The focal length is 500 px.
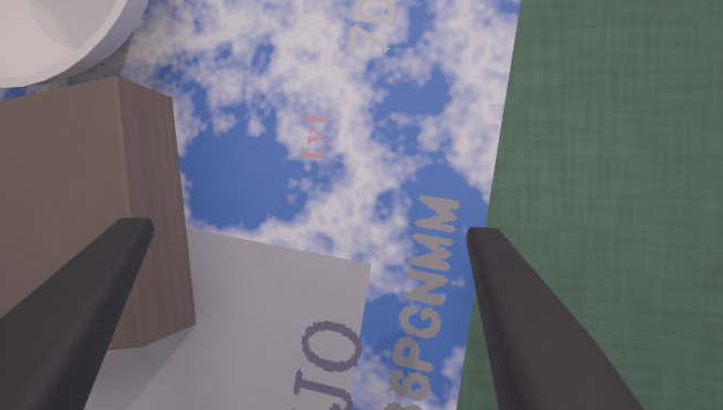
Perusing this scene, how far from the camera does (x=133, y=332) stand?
0.137m

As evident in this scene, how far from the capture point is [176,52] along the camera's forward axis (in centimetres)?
16.9

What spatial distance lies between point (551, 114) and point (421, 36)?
46mm

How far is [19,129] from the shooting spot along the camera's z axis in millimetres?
145

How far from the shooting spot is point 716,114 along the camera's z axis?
0.451ft

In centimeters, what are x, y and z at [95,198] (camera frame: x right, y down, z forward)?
(-7.5, -0.2, 14.0)

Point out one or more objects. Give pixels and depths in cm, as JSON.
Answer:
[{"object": "box", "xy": [67, 196], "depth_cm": 14.2}]

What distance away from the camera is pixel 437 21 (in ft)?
0.498

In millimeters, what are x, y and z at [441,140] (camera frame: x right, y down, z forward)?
(25, -20, 151)

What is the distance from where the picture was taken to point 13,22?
0.172 metres

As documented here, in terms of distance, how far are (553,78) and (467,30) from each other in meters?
0.029

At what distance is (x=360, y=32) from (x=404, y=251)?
7.0 centimetres

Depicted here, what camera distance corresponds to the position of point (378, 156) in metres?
0.155

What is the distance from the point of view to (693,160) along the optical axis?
5.45 inches

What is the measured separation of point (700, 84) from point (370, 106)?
0.305 feet
